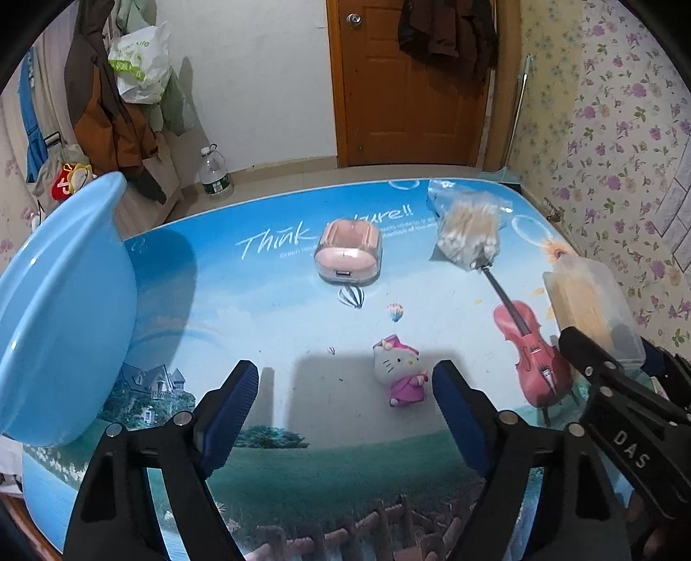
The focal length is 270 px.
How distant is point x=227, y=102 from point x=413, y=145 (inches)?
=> about 43.0 in
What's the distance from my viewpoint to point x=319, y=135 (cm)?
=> about 130.8 cm
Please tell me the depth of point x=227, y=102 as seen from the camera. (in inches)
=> about 41.2 in
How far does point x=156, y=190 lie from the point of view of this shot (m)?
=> about 1.009 m
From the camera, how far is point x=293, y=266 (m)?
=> about 0.190 m
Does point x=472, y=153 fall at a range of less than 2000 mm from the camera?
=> yes
